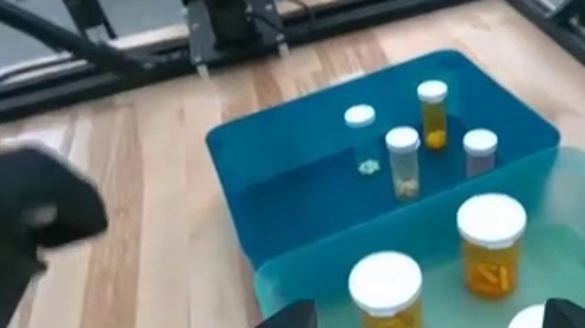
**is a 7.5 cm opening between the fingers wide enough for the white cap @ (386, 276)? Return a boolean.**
True

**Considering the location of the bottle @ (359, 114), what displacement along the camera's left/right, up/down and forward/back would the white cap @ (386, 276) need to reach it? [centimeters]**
2 cm left, 13 cm up, 15 cm forward.

